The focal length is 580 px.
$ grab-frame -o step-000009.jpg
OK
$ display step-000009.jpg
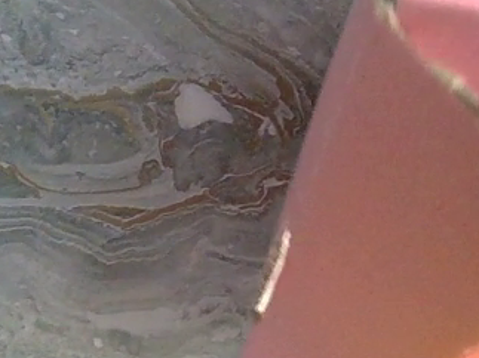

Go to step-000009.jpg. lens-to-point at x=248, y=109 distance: 21.8 cm
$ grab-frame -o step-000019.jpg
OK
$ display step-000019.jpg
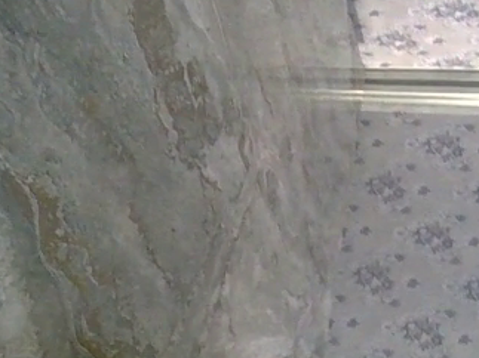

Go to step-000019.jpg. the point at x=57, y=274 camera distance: 18.9 cm
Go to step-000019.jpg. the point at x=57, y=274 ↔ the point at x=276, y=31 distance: 24.1 cm
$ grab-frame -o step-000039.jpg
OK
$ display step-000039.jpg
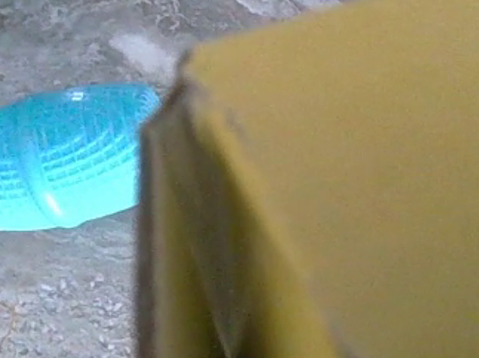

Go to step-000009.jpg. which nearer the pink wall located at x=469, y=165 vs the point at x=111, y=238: the pink wall located at x=469, y=165
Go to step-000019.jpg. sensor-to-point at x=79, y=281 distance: 20.1 cm
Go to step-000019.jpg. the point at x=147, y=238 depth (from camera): 24.4 cm
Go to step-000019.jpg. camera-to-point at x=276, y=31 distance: 37.8 cm
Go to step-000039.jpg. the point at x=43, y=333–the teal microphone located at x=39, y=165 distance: 7.2 cm
